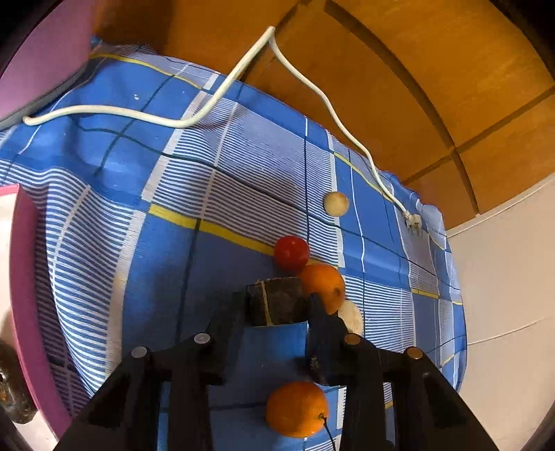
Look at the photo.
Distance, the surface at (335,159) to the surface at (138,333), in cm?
about 26.5 centimeters

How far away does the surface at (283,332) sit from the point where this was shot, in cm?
about 13.6 centimeters

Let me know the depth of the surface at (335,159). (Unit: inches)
about 9.7 inches

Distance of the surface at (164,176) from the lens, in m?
about 0.121 meters

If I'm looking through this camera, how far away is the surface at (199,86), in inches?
about 6.6 inches

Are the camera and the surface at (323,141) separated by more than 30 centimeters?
nope

